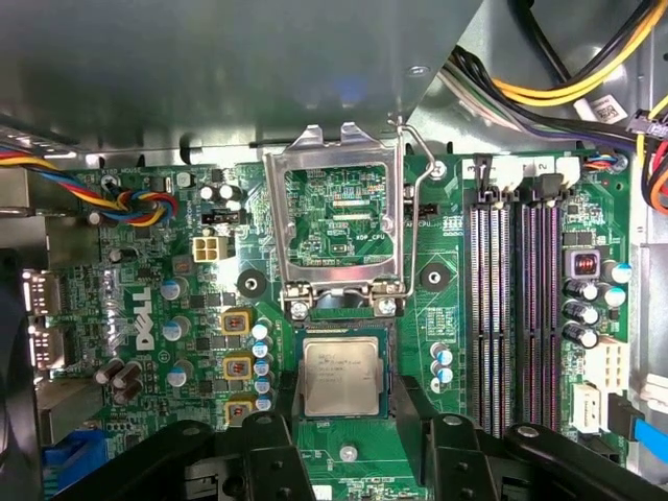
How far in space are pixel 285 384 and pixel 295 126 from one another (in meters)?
0.092

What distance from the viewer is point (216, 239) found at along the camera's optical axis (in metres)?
0.159

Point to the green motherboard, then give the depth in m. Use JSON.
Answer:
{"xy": [179, 271], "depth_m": 0.166}

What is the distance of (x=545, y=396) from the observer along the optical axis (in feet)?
0.546

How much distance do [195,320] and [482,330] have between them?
11.8 cm

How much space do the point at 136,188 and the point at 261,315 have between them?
0.241 ft

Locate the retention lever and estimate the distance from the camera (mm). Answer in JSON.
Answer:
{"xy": [414, 199], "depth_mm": 151}

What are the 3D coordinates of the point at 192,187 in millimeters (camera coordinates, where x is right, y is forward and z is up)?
(-57, 168, 29)

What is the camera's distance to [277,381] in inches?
6.81

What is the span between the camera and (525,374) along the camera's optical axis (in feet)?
0.544

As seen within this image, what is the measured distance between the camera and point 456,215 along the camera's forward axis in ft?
0.548

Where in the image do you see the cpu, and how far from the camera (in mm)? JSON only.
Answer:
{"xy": [339, 377], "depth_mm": 166}

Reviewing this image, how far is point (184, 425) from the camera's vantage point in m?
0.107

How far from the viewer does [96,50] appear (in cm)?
8.1

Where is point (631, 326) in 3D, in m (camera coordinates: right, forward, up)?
(0.131, 0.179, -0.030)

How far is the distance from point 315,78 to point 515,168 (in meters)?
0.086

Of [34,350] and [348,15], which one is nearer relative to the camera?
[348,15]

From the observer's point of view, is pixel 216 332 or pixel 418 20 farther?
pixel 216 332

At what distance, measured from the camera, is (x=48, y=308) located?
6.54 inches

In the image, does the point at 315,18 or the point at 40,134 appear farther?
the point at 40,134
